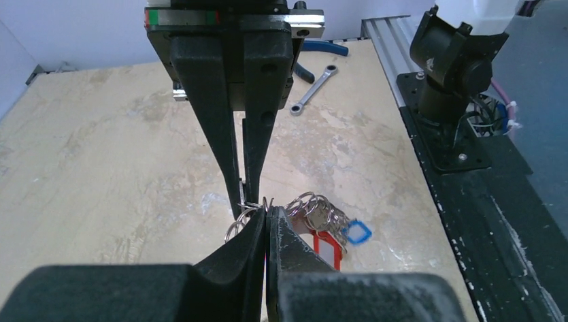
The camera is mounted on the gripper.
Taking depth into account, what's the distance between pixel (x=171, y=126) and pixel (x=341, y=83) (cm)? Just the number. 29.7
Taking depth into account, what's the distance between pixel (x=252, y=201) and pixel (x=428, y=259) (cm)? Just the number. 22.8
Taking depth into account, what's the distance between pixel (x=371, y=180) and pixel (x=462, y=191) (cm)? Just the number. 10.8
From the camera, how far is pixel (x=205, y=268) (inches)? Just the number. 2.9
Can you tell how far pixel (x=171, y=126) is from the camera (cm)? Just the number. 48.2
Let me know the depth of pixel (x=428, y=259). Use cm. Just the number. 31.0
